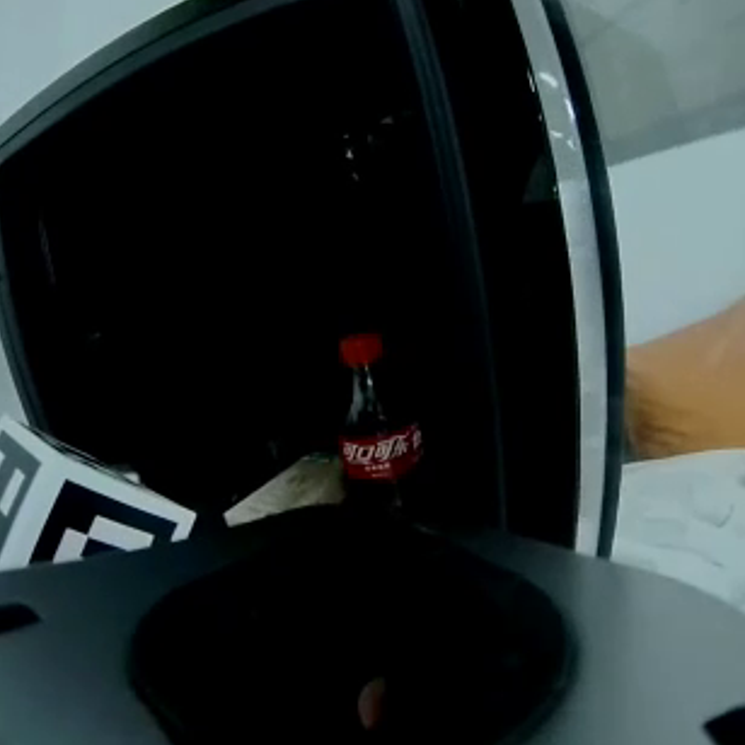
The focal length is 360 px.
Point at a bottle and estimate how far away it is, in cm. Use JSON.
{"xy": [380, 448], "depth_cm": 22.8}
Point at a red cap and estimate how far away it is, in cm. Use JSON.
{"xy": [359, 349], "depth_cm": 23.5}
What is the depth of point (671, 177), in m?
0.372
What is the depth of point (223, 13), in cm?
15.1
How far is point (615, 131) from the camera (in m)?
0.082
